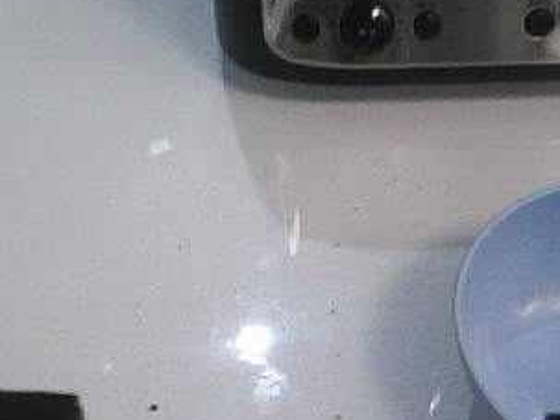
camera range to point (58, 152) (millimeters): 474
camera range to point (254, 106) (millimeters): 488
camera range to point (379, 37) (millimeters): 453
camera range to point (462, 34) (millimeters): 453
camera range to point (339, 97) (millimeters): 491
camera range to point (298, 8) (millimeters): 449
